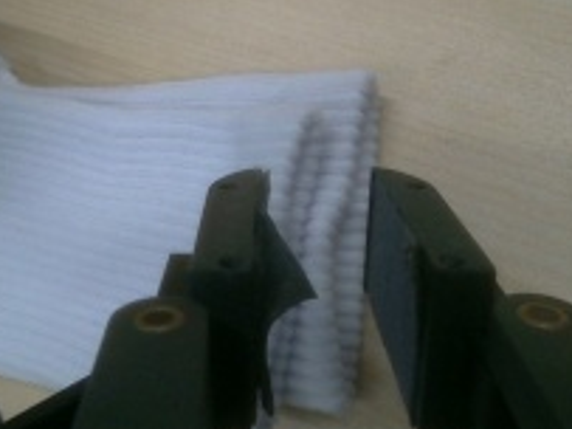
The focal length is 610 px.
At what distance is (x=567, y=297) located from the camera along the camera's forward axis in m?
0.121

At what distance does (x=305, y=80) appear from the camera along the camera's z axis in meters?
0.126

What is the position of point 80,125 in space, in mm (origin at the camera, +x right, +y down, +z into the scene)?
(-46, -20, 134)

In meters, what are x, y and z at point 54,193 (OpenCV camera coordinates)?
(-0.052, -0.005, 0.135)

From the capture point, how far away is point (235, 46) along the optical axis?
0.150 meters

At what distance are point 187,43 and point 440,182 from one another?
73 mm

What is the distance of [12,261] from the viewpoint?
13.8 cm

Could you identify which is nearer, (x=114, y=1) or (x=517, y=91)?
(x=517, y=91)

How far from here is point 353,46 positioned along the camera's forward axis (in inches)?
5.51

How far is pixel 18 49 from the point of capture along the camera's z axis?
173mm

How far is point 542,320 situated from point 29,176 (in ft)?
0.376

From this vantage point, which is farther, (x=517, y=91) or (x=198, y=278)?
(x=517, y=91)

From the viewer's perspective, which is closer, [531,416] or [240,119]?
[531,416]

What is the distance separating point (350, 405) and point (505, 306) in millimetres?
70

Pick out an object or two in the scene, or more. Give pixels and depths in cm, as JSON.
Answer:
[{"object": "ribbed cuff", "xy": [328, 190], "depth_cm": 10.9}]

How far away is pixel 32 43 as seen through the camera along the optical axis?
6.74 inches

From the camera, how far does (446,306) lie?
68mm

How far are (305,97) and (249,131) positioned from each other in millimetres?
14
